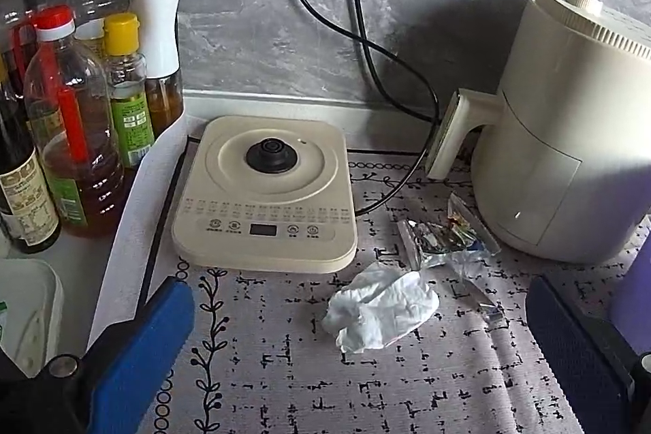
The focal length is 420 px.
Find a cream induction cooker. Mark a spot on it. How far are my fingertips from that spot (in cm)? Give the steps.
Where the fingertips would meet: at (356, 271), depth ≈ 13.1 cm
Cream induction cooker: at (270, 195), depth ≈ 40.6 cm
Ahead = object depth - fingertip depth = 40.6 - 13.1 = 27.5 cm
Right of the fingertips ≈ -8.5 cm
Down from the fingertips ≈ -0.2 cm
Total distance = √(ahead² + right² + down²) = √(27.5² + (-8.5)² + (-0.2)²) = 28.8 cm
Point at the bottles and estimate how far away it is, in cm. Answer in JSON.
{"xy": [39, 114], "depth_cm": 26.8}
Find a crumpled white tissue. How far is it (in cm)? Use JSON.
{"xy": [378, 315], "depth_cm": 33.7}
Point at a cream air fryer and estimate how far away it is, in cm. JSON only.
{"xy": [590, 133], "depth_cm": 32.9}
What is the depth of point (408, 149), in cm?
56.0
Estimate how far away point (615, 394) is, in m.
0.062
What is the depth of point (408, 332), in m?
0.326
